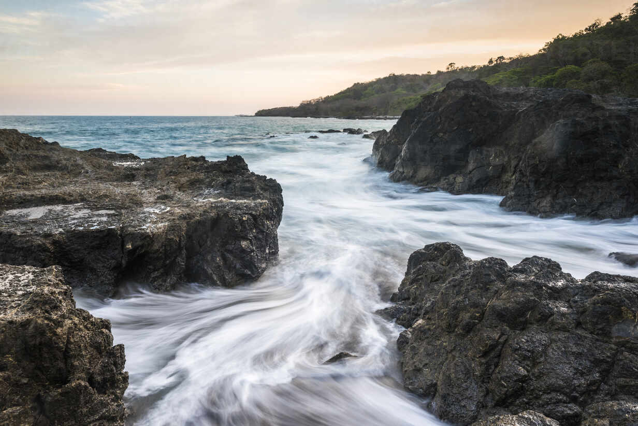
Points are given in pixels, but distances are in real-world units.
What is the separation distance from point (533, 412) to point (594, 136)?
27.6 ft

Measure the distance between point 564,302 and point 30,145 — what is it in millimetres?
8928

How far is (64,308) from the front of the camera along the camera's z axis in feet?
7.02

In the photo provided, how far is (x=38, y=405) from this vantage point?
6.23 feet

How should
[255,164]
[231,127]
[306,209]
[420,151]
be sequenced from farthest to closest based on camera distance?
[231,127] > [255,164] > [420,151] > [306,209]

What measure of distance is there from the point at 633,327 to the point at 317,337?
9.52 ft

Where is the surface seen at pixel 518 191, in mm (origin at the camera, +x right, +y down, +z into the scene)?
(4924, -531, 8766)

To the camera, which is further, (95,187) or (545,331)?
(95,187)

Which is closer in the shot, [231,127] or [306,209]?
[306,209]

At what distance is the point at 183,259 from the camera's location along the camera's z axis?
4.84m

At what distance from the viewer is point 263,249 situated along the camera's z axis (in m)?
5.68

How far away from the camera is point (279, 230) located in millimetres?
7988

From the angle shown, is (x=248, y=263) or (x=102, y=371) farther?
(x=248, y=263)

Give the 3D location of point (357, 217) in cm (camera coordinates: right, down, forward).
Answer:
(99, 13, 923)

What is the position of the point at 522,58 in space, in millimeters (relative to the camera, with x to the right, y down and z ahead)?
(44192, -33523, 76875)

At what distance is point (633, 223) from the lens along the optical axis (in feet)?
24.0

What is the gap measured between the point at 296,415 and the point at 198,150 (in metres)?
22.7

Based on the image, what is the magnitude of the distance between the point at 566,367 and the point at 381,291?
10.1ft

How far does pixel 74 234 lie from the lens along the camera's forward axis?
411cm

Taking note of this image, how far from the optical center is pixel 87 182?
6.07 m

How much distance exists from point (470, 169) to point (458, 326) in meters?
8.80

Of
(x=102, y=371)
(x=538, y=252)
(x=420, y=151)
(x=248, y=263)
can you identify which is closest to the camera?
(x=102, y=371)

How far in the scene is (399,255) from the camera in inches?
269
